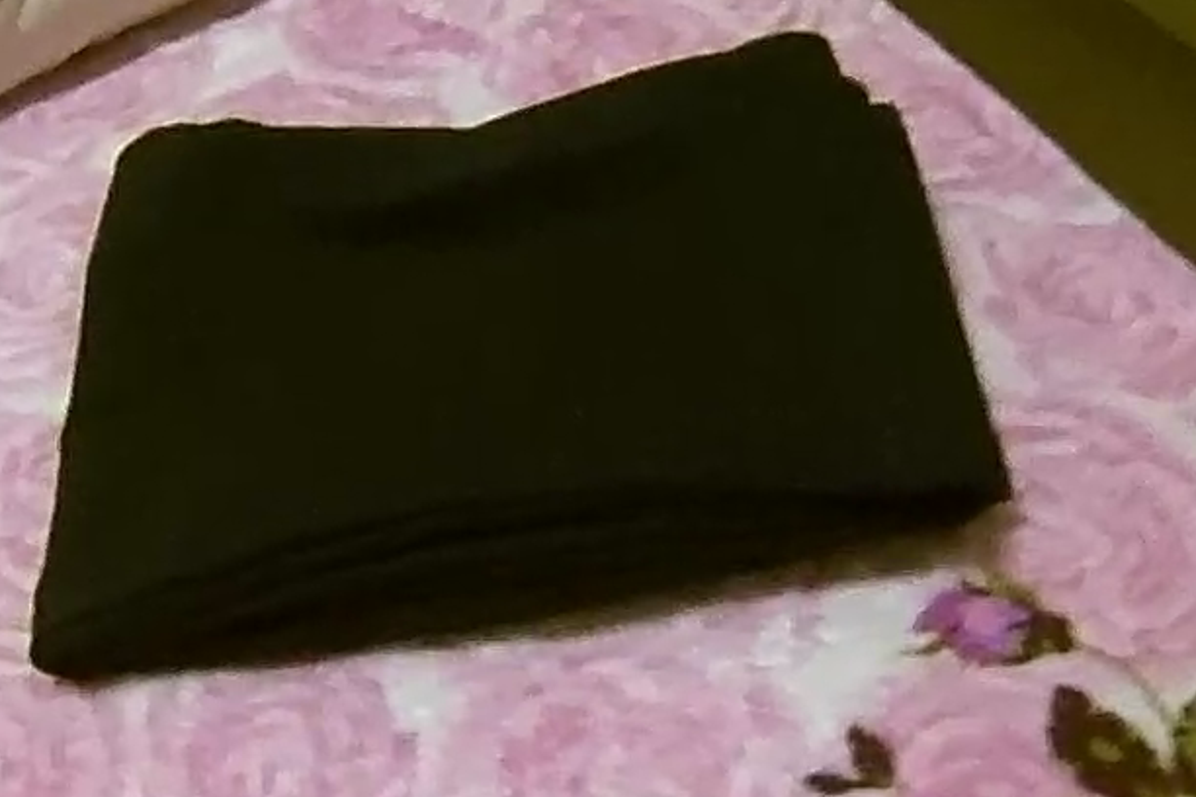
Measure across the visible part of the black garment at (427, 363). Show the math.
Actual span ~ 33.9 cm
Edge pixels: (66, 419), (947, 285)
Apparent span = sqrt((947 - 66)**2 + (419 - 285)**2) = 891 px
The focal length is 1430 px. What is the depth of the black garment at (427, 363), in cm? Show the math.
Distance from the camera = focal length * actual span / apparent span = 1430 * 33.9 / 891 = 54.4 cm
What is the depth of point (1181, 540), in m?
0.475
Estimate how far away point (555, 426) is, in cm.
48.9
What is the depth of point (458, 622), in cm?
49.1
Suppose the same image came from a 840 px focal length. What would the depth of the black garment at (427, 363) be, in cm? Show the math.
Distance from the camera = focal length * actual span / apparent span = 840 * 33.9 / 891 = 32.0 cm
